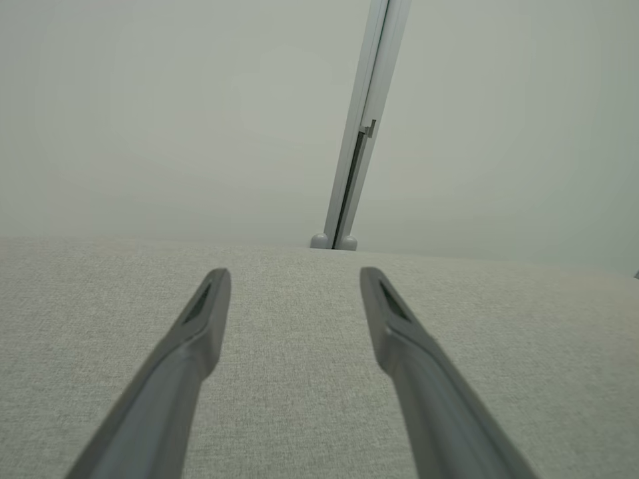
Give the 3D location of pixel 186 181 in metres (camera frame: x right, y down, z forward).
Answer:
(-0.266, -0.117, 0.647)

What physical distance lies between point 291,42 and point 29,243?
1.659ft

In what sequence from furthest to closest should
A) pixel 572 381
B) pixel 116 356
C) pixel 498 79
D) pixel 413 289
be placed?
pixel 498 79
pixel 413 289
pixel 572 381
pixel 116 356

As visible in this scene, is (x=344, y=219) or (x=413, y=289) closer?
(x=413, y=289)

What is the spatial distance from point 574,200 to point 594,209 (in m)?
0.082

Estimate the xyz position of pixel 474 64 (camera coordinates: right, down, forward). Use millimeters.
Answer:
(302, -341, 653)

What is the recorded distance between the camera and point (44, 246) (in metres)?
0.335

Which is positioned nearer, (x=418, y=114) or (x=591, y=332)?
(x=591, y=332)

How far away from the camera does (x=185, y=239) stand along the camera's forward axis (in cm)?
69.5

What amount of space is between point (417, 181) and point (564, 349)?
493 mm

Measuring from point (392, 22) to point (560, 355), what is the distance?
23.09 inches

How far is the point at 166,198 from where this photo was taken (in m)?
0.654

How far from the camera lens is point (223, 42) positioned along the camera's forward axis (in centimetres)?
56.0

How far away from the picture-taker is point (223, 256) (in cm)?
37.0

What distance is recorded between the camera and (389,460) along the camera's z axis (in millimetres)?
184

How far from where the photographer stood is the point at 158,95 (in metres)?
0.574

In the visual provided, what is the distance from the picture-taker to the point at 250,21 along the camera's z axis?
21.85 inches

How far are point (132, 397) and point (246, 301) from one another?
23.4 centimetres

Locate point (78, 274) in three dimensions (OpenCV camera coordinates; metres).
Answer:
(-0.231, 0.033, 0.295)

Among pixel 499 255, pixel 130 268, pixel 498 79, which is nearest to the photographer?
pixel 130 268

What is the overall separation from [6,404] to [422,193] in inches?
29.37

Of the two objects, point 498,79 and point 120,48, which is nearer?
point 120,48

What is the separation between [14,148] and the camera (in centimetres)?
56.0
